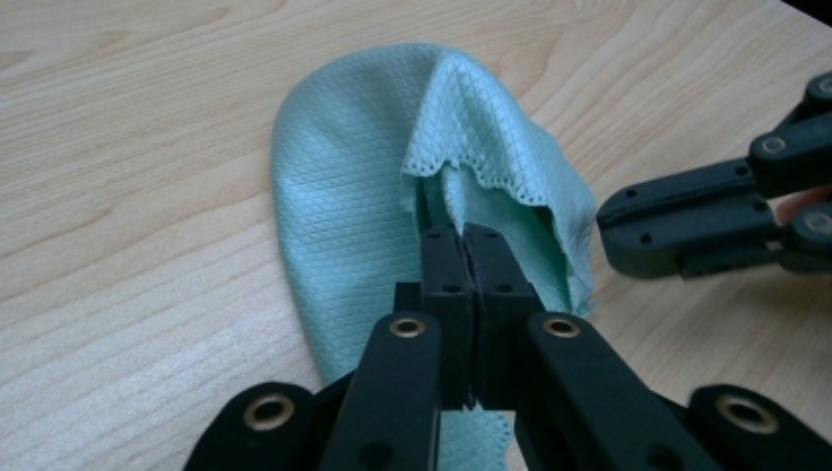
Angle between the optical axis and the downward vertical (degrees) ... 35°
